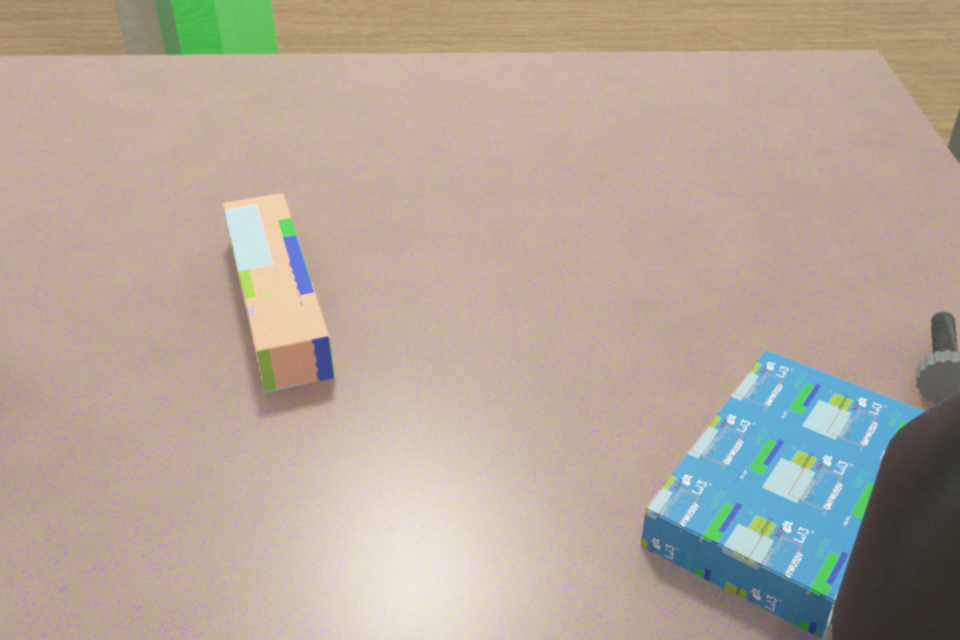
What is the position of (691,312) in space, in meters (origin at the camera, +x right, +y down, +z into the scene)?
(0.157, -0.006, 0.762)

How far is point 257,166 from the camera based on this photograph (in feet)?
3.08

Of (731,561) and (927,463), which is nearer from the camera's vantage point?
(927,463)

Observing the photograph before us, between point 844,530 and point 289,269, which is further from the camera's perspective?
point 289,269

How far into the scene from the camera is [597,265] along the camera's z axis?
810 mm

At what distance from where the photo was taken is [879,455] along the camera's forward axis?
0.60 meters

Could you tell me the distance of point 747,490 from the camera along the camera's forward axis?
0.58 metres

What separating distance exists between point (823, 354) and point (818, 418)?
110mm

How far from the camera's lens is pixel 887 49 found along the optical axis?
2.74m

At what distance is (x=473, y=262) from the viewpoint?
0.82m

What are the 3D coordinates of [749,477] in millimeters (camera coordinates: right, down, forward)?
(155, 90, 588)

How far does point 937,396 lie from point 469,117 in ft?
1.71

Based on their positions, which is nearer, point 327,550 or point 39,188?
point 327,550

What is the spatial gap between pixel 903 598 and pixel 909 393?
1.360 feet

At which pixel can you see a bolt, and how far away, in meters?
(943,362), 0.660 meters

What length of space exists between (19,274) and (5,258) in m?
0.03

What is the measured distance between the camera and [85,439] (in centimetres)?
66.4

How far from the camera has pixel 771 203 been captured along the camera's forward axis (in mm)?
879
